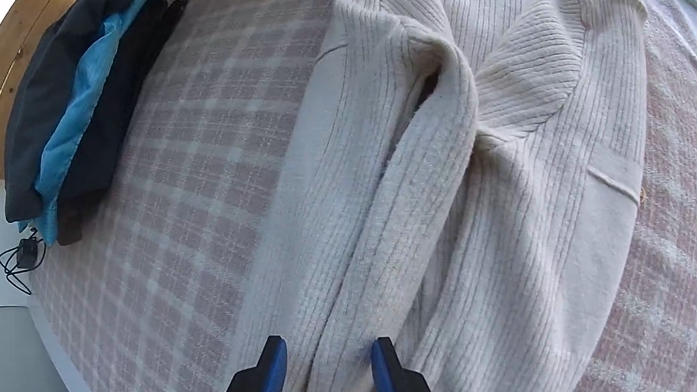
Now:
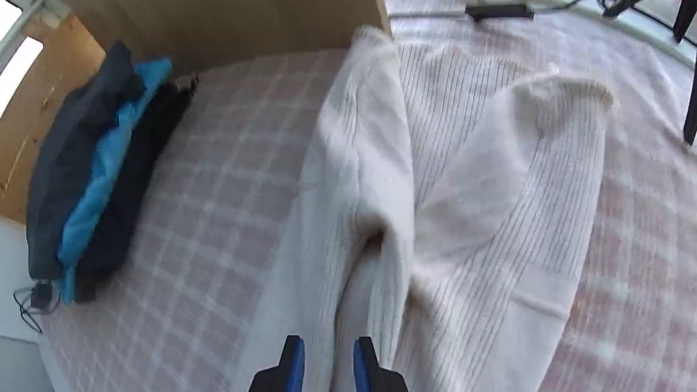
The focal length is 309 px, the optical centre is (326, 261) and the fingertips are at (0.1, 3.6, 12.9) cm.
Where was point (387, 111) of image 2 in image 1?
out of view
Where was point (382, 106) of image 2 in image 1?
out of view
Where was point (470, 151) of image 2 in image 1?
[520, 28]
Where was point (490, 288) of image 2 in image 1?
[566, 159]
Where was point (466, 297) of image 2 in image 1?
[545, 163]
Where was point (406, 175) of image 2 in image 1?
[452, 41]
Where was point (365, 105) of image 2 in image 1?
out of view
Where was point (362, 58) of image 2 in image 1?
out of view
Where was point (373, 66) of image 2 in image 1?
out of view
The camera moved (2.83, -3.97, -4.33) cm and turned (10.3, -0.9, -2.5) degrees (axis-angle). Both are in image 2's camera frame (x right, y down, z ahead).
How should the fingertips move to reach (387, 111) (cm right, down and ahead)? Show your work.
Same point in image 1: out of view, so can't triangulate
Depth by eye ≈ 19.9 cm
Right of the camera ≈ 4.4 cm
Down from the camera ≈ -10.7 cm
From the fingertips = (right, down, depth) − fingertips = (4.4, -10.7, 19.9) − (0.1, 3.6, 12.9) = (4.3, -14.3, 7.0) cm
If I closed now, would that point be between the fingertips? no
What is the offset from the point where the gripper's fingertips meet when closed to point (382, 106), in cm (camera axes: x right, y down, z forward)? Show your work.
Same point in image 1: out of view, so can't triangulate
Depth by eye ≈ 20.0 cm
Right of the camera ≈ 4.0 cm
Down from the camera ≈ -11.2 cm
From the fingertips = (right, down, depth) − fingertips = (4.0, -11.2, 20.0) − (0.1, 3.6, 12.9) = (3.9, -14.8, 7.1) cm
If I closed now, would that point be between the fingertips? no
